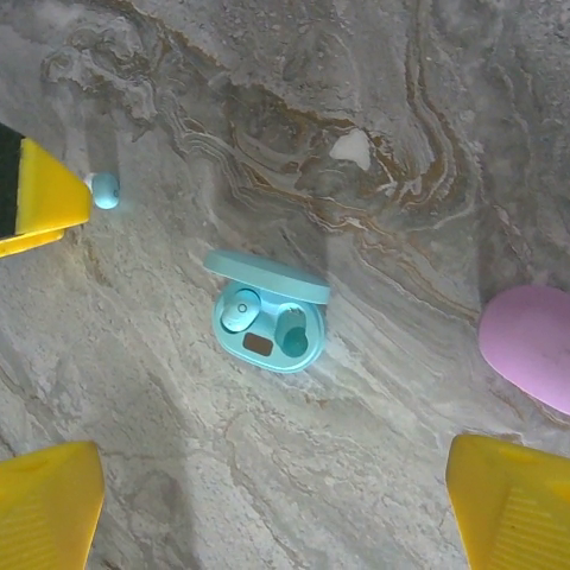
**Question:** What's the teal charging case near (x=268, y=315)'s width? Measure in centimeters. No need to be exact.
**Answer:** 6 cm

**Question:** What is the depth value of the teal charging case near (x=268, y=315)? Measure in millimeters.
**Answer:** 226 mm

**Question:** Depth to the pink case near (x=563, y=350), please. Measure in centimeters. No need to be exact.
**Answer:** 17 cm

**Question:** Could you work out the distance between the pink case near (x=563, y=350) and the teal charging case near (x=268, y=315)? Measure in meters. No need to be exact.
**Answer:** 0.12 m

